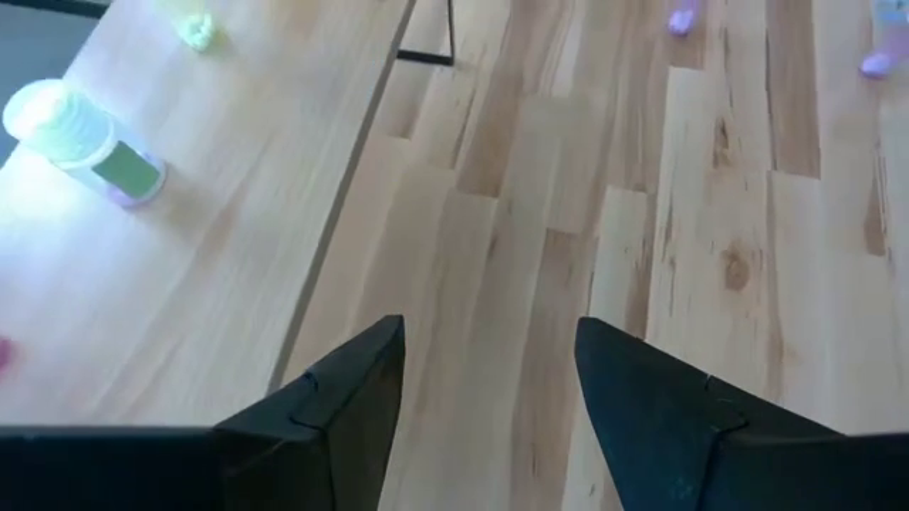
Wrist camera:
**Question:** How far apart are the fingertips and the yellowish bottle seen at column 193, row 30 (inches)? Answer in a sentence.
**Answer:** The gap between the jaw tips and the yellowish bottle seen at column 193, row 30 is about 11.3 in.

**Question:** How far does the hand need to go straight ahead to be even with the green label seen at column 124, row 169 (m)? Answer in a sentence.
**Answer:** Only counting the approach direction, the green label seen at column 124, row 169 is forward of the fingertip plane by 0.125 m.

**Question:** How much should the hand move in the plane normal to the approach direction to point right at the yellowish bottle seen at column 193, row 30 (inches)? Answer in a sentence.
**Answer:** The sideways and vertical offset from the gripper's axis to the yellowish bottle seen at column 193, row 30 is 6.7 in to the left and 3.6 in up.

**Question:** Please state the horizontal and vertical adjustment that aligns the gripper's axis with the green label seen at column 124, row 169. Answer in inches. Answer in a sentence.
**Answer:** The alignment correction needed for the green label seen at column 124, row 169 in the end effector's frame is 6.8 in to the left and 0.8 in up.

